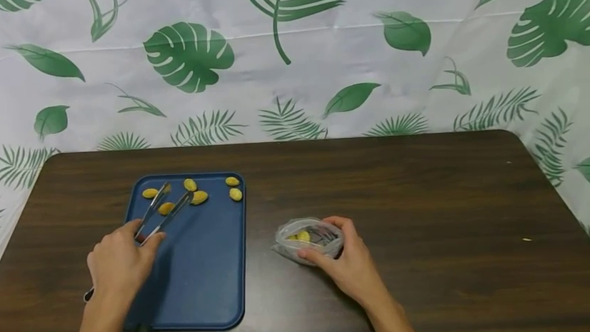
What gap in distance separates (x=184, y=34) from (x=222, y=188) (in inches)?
12.21

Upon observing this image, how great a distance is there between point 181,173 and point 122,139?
0.170m

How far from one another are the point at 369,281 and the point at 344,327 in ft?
0.313

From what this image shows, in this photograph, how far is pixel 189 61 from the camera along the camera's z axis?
1.846ft

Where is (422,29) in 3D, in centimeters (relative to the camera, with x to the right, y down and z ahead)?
(20.0, -24.2, 57.6)

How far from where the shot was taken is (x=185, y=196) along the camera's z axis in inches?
22.22

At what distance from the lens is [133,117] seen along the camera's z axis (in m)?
0.650

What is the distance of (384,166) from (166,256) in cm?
46.6

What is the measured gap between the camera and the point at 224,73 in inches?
23.39

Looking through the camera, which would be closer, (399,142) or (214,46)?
(214,46)

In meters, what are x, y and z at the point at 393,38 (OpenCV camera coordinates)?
(0.159, -0.231, 0.583)

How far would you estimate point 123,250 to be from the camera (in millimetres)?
430

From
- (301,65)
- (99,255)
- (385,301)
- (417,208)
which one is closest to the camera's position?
(99,255)

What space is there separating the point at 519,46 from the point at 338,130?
339 mm

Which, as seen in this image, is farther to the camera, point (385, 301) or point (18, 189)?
point (18, 189)

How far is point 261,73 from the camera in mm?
607

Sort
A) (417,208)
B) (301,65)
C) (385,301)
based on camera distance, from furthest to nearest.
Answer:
(417,208)
(301,65)
(385,301)

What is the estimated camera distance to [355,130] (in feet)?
2.476

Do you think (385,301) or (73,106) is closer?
(385,301)

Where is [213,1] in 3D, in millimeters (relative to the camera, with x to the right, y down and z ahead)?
(-119, -269, 486)

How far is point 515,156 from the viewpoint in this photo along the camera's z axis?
75.7 cm

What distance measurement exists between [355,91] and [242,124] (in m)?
0.232

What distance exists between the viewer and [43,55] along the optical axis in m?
0.519
